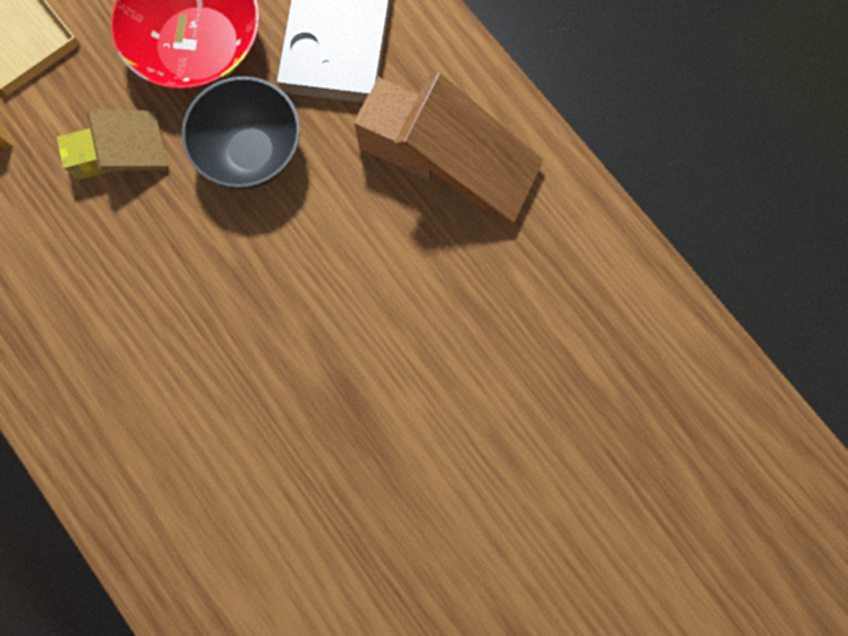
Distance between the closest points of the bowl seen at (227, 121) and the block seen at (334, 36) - 0.9 inches
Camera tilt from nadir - 11°
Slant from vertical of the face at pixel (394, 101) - 90°
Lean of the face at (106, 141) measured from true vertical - 57°
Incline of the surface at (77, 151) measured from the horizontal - 0°
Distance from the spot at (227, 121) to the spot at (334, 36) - 6.6 inches
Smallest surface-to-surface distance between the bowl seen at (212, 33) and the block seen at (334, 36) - 1.4 inches
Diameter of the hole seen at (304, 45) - 1.4 inches
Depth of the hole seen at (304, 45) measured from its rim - 0.3 inches
